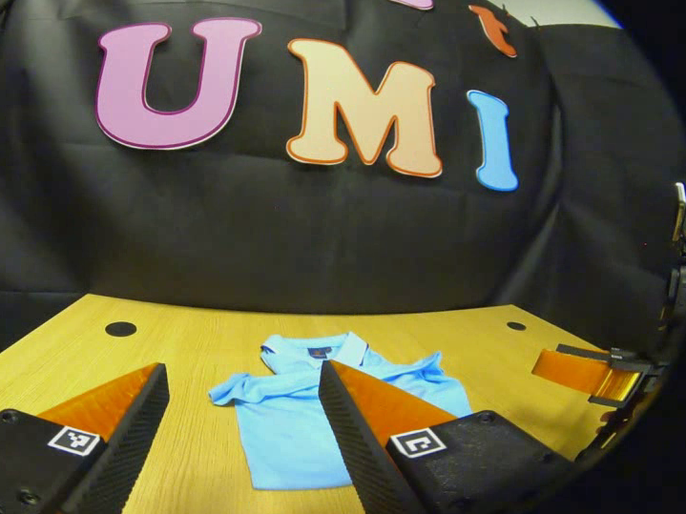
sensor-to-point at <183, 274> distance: 507 millimetres
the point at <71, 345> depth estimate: 290 millimetres
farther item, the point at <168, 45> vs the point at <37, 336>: the point at <168, 45>
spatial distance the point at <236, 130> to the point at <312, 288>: 365 millimetres
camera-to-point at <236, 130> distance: 458 millimetres
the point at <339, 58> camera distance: 485 millimetres
